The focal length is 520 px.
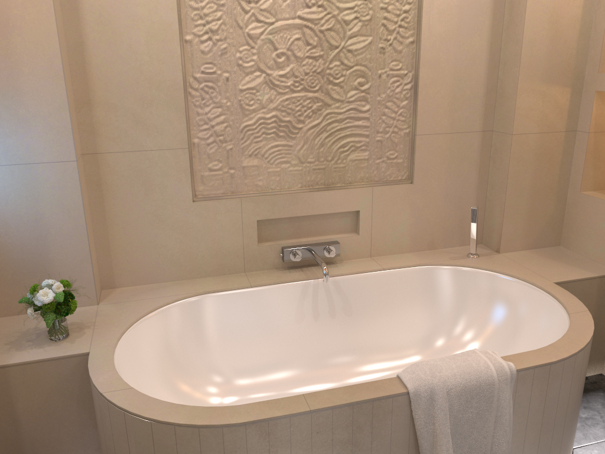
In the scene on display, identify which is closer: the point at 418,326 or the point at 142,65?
the point at 142,65

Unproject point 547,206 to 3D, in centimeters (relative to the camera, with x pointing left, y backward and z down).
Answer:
(-125, -266, -10)

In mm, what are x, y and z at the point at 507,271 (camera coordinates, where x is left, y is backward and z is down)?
(-955, -2436, 207)

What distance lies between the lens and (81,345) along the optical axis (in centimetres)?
186

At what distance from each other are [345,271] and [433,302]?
47 centimetres

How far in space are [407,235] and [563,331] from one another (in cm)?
87

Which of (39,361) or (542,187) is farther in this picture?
(542,187)

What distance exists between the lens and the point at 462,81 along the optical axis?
8.17 feet

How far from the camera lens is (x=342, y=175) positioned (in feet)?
8.17

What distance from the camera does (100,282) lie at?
229 centimetres

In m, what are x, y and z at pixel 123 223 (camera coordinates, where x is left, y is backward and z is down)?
(0.77, -2.24, -0.01)

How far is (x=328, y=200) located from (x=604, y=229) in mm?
1307

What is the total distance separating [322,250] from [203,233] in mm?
565

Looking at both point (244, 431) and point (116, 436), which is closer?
point (244, 431)

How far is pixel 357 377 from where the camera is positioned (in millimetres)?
2363

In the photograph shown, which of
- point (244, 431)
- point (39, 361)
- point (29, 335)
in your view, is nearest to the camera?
point (244, 431)

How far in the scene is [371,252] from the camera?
263 cm

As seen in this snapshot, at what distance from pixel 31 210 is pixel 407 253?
1.72 metres

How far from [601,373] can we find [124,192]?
2408 mm

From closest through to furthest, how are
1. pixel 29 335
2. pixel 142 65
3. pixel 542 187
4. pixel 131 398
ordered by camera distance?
pixel 131 398, pixel 29 335, pixel 142 65, pixel 542 187

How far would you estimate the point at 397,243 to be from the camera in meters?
2.65

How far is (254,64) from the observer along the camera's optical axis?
87.7 inches

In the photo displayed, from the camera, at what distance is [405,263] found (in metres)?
2.55
